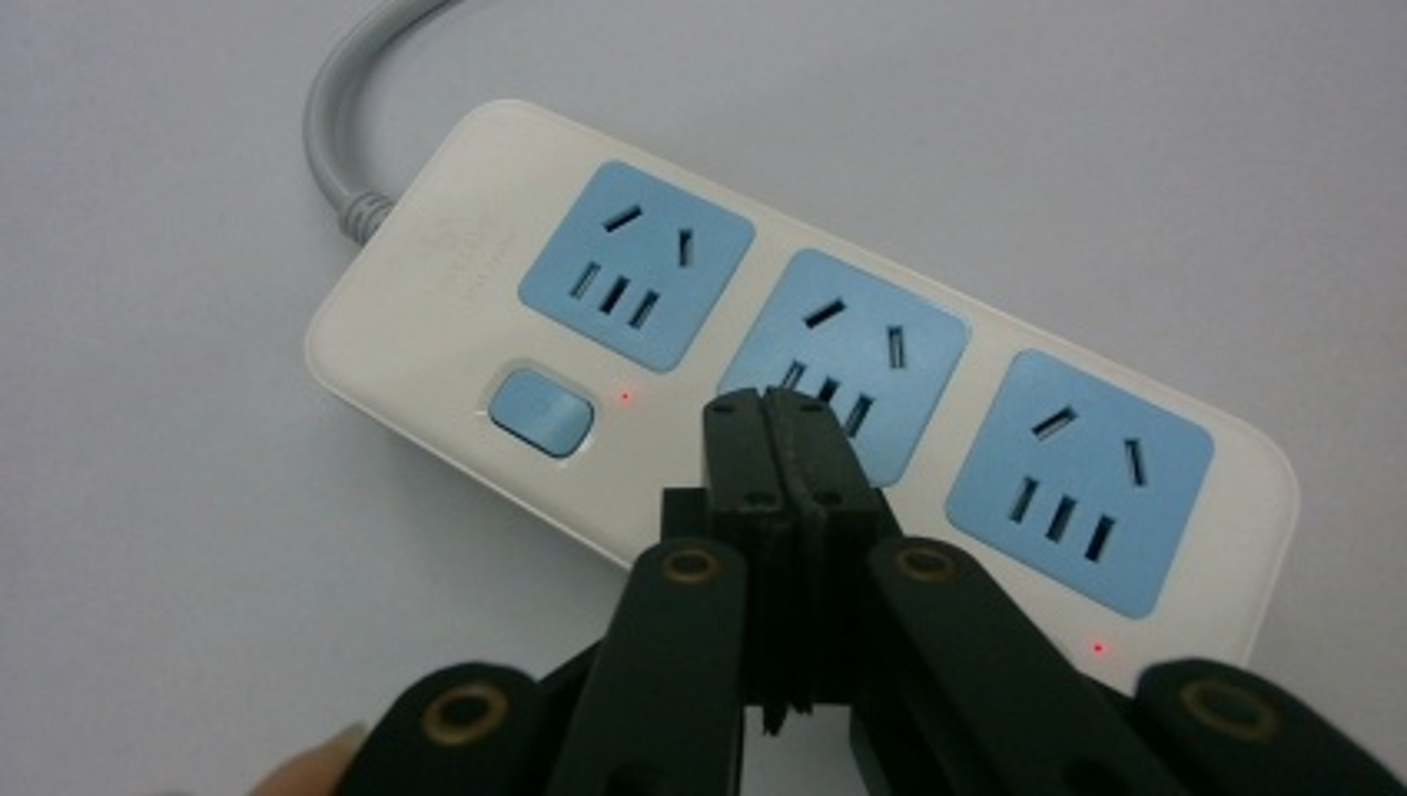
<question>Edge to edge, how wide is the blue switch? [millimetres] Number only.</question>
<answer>12</answer>
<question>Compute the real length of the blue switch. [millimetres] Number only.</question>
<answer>19</answer>
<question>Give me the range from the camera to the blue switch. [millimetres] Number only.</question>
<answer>126</answer>
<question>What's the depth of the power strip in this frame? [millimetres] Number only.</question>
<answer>125</answer>
